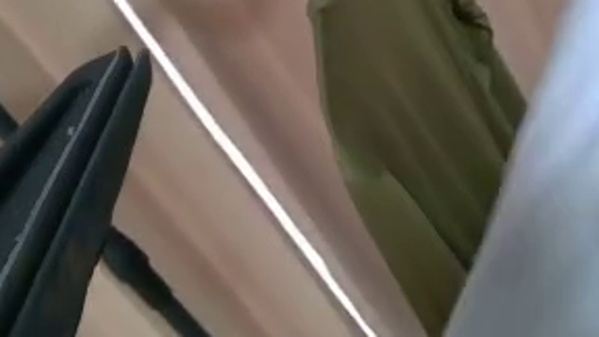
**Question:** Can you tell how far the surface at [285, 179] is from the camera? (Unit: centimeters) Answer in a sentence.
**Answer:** It's about 94.2 cm away.

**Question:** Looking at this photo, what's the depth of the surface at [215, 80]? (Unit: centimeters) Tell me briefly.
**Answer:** Approximately 82.9 cm.

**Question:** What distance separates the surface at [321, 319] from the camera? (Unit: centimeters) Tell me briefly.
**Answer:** About 109.4 cm from the camera.

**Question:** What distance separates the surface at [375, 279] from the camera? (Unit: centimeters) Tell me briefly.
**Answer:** Maybe 109.8 cm.

